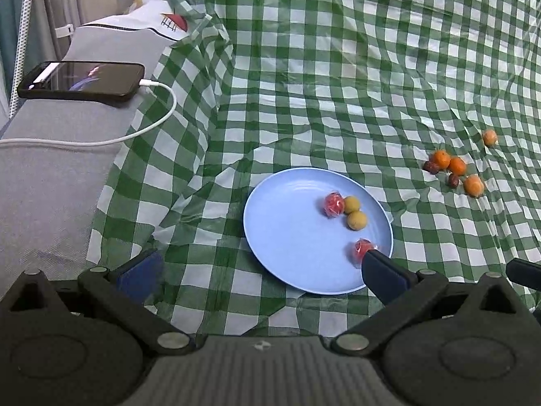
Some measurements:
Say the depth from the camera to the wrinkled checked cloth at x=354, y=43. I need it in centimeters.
62.1
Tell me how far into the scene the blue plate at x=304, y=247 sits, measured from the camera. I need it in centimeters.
37.6
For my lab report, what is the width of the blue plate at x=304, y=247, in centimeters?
16.0
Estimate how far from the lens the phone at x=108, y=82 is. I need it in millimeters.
308
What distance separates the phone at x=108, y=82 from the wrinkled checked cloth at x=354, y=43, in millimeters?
531
